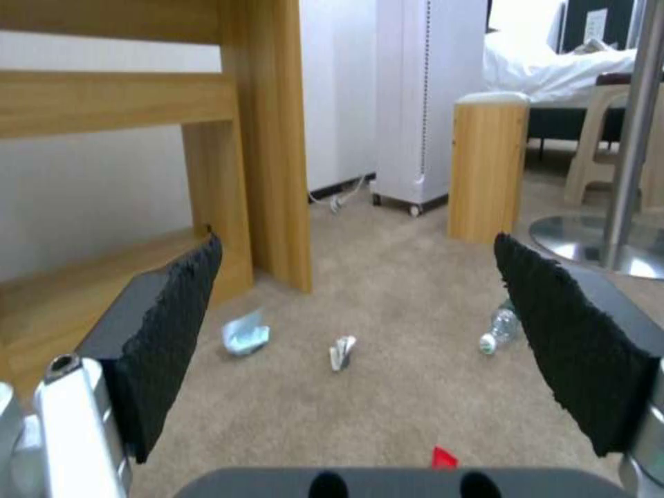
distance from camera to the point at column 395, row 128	61.1 inches
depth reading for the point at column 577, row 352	3.5 inches
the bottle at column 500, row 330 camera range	31.0 inches
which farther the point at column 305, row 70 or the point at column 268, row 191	the point at column 305, row 70
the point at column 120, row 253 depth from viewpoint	41.4 inches
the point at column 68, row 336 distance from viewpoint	28.8 inches
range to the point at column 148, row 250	42.3 inches
